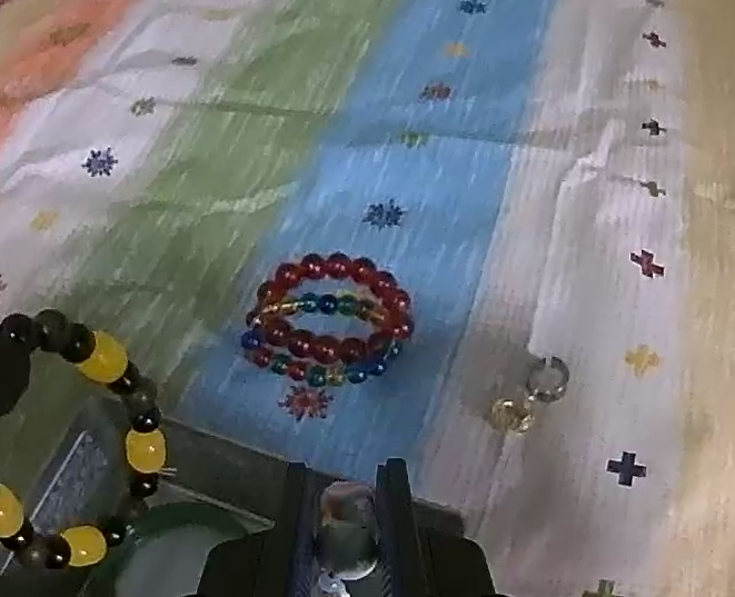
Tell me whether the point at (265, 475) is closer to the camera than the point at (6, 436).
Options: Yes | No
Yes
Tell me whether the point at (413, 149) is closer to the camera than the point at (525, 509).
Options: No | Yes
No
Tell me whether the point at (154, 521) is closer to the camera than the point at (209, 271).
Options: Yes | No
Yes
